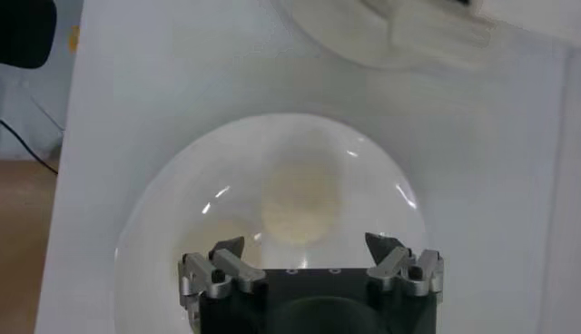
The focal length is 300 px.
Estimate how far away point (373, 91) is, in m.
0.337
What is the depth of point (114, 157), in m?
0.265
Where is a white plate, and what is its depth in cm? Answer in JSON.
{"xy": [201, 205], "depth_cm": 27.5}
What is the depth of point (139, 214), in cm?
25.3
